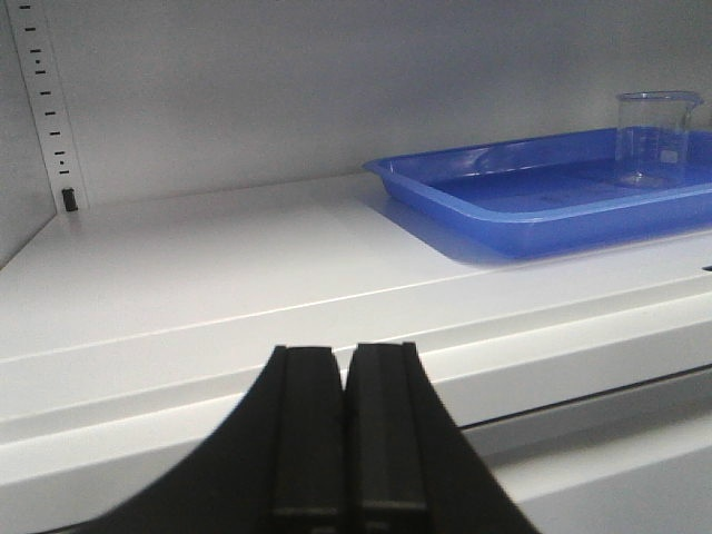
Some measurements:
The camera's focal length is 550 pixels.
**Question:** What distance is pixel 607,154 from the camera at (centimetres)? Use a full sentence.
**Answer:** Seen from the camera, pixel 607,154 lies at a depth of 59.0cm.

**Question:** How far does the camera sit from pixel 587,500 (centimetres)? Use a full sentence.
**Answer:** The distance from the camera to pixel 587,500 comes out to 25.5cm.

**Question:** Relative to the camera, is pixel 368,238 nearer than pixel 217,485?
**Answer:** no

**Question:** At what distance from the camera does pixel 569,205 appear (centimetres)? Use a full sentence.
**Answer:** In this image, the depth of pixel 569,205 is roughly 43.2cm.

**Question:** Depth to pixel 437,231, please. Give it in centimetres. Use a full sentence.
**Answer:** Along the camera's viewing axis, pixel 437,231 is 39.0cm out.

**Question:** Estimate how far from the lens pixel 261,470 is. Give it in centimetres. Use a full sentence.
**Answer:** Pixel 261,470 lies at roughly 7.4cm from the camera.

